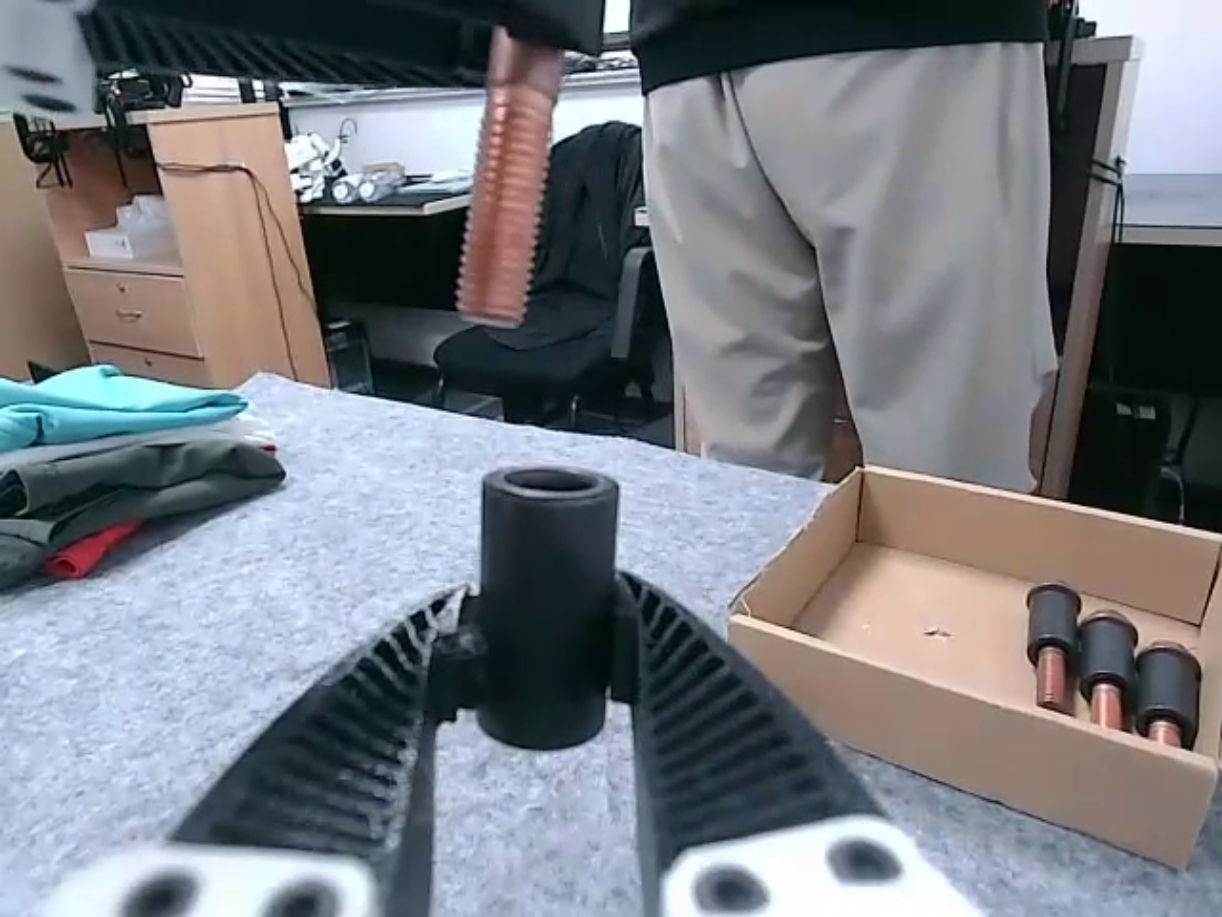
Can you tell whether the black sleeve at (548, 574) is broader than 3 cm? True or false?
Answer:
False.
Estimate the actual length of the black sleeve at (548, 574). Answer in cm. Number only.
Answer:
3.9
